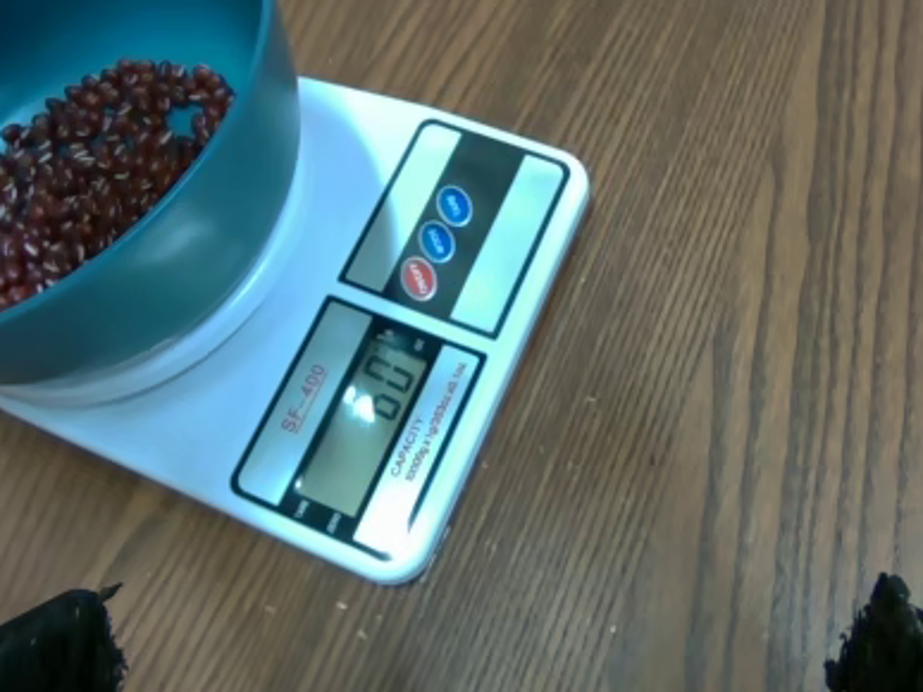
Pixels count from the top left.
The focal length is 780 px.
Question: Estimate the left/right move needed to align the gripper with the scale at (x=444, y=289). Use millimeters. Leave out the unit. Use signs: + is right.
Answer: -16

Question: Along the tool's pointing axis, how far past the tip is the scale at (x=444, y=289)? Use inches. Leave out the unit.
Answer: 6.4

